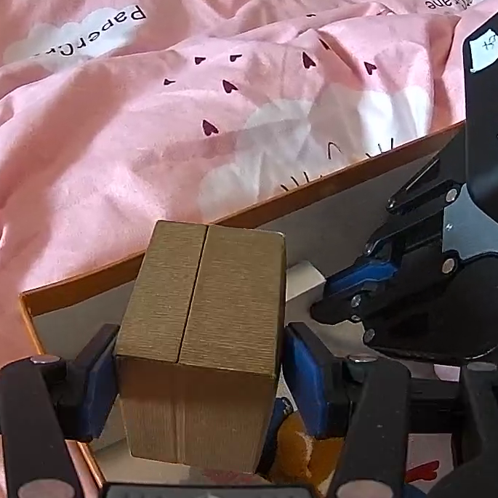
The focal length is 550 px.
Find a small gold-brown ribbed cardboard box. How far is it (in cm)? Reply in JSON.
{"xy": [200, 339], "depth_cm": 13.4}
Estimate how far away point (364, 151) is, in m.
0.445
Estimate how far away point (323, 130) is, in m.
0.422
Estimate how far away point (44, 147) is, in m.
0.387
